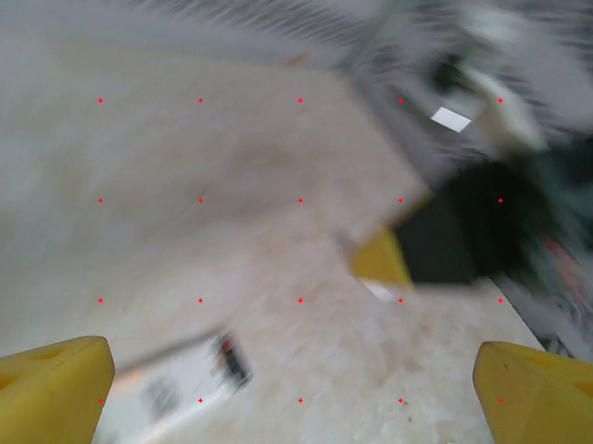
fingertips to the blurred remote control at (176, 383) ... 22.6 centimetres
